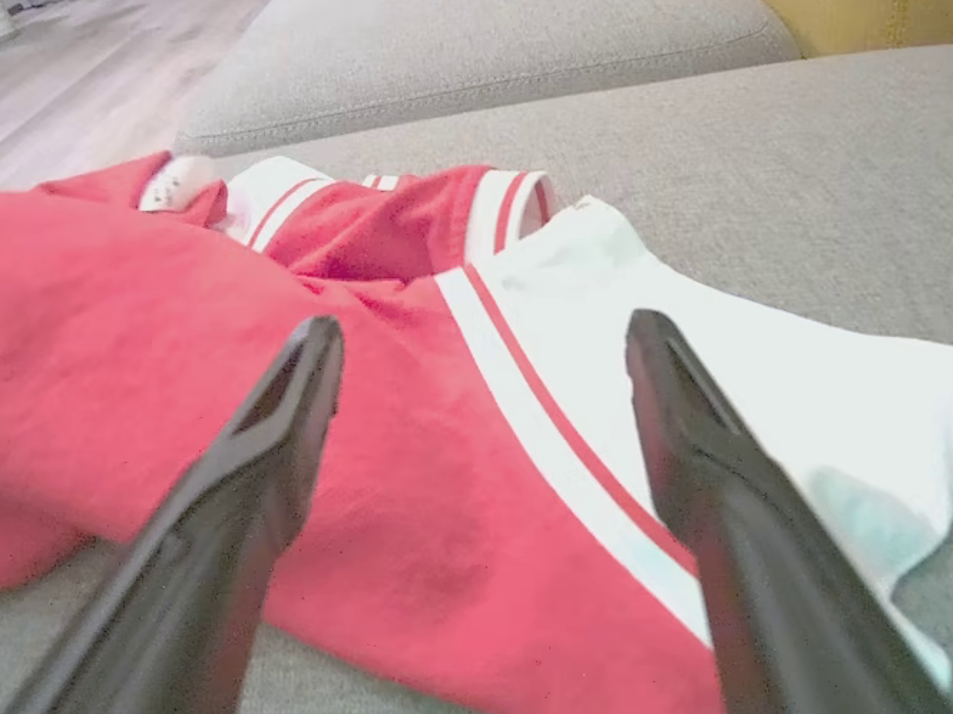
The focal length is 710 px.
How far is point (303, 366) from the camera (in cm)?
9.6
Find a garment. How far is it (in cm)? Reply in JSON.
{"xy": [10, 346], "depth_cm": 18.5}
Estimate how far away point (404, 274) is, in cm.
23.3
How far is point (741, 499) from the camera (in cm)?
7.4
